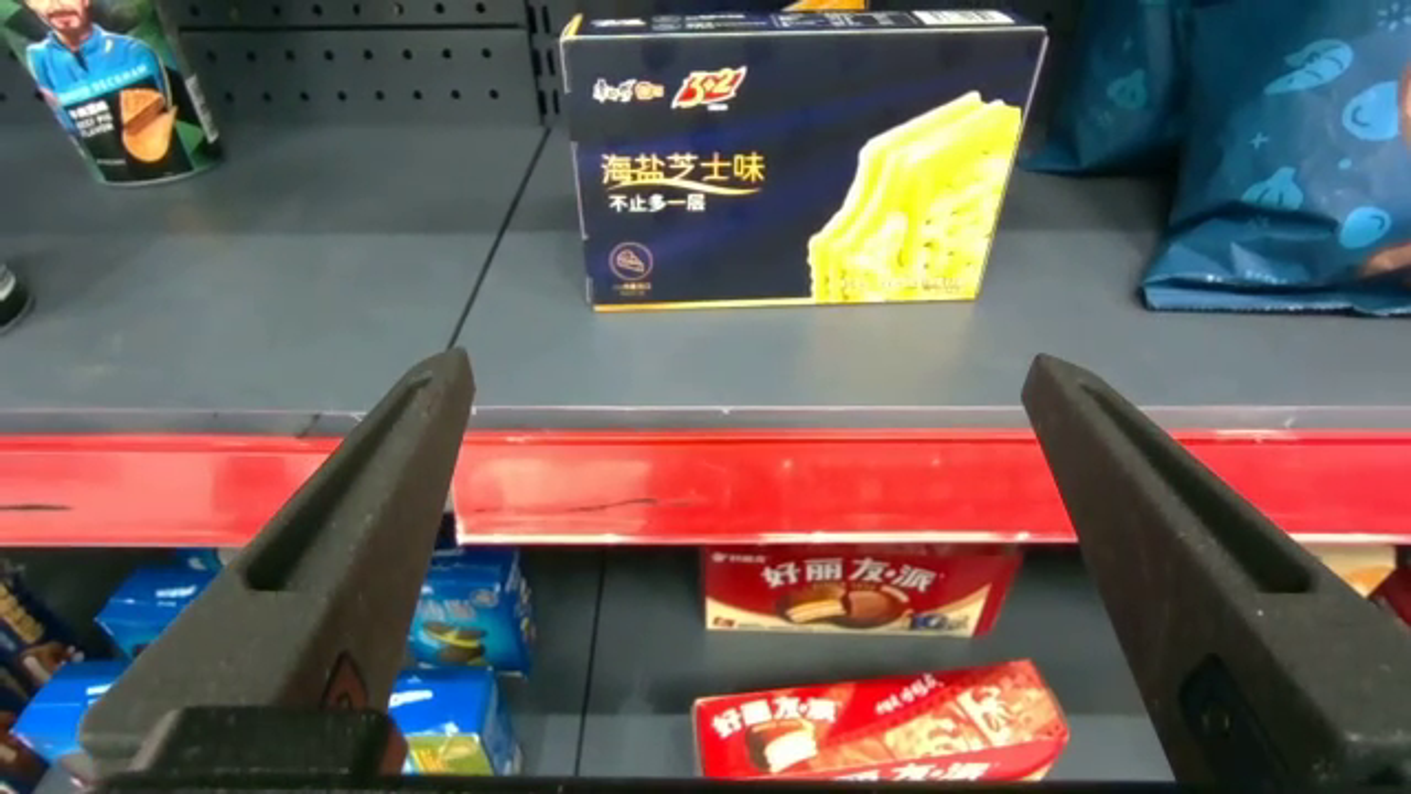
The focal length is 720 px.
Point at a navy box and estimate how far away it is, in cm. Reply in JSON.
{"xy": [805, 166], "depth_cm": 28.0}
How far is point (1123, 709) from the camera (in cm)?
59.2
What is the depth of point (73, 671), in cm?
49.2
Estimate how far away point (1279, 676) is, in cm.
6.8
